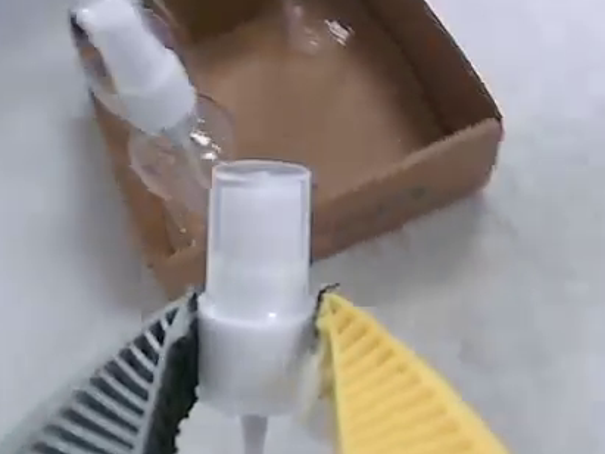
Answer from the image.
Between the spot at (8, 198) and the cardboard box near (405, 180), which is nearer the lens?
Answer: The cardboard box near (405, 180)
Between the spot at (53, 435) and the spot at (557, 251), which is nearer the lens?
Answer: The spot at (53, 435)
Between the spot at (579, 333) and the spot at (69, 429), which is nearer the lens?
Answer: The spot at (69, 429)
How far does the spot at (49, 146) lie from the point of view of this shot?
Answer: 36.0cm
